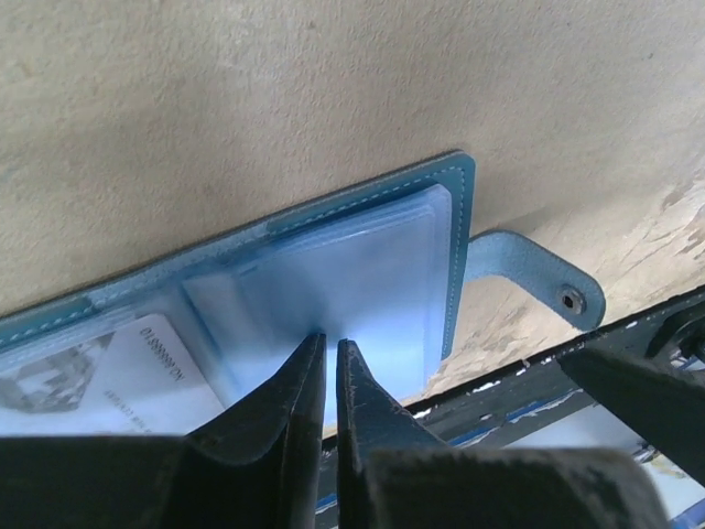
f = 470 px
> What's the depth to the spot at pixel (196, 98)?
0.088 metres
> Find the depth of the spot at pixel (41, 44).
0.073 metres
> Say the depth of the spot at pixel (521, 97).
0.124 metres
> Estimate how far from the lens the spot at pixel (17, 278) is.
0.098 metres
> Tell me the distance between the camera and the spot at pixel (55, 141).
0.083 metres
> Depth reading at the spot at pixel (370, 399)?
0.093 metres
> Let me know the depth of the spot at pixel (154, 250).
0.108 metres
